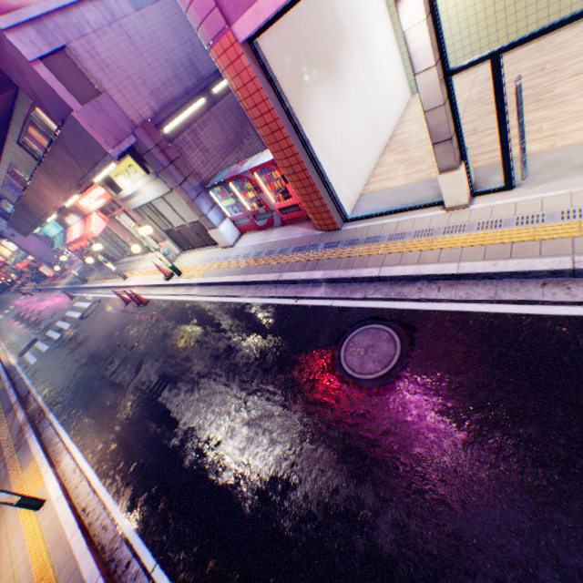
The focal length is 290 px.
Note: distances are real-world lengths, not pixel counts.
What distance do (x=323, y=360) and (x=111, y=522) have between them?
501 centimetres

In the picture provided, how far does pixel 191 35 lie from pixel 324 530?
13.3m

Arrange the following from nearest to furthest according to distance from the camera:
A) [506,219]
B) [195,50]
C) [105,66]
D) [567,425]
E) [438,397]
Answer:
[567,425]
[438,397]
[506,219]
[105,66]
[195,50]

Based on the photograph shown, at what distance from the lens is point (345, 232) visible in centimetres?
732

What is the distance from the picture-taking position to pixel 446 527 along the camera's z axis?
10.0 ft

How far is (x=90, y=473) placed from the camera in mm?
6762

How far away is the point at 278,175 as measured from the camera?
26.3 feet

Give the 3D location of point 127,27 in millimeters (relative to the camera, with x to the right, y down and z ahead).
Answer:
(-4540, -7322, 8094)

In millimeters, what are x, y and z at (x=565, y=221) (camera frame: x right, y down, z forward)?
(4105, -1045, 4371)

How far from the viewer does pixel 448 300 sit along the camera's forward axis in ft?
15.7

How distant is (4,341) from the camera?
943 inches

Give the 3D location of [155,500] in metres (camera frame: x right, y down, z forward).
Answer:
(-2.46, 3.78, 5.27)

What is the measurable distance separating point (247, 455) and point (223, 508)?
0.78m

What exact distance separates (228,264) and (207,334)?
2762 mm

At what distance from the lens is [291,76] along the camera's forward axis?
241 inches

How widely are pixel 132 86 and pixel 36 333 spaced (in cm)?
1872

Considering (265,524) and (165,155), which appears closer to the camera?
(265,524)

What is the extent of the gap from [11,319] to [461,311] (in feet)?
133

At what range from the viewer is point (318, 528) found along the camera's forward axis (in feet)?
12.0

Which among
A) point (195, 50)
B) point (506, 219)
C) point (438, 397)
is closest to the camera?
point (438, 397)

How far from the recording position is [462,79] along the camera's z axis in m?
9.63

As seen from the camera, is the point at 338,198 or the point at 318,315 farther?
the point at 338,198

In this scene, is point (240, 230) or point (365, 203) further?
point (240, 230)
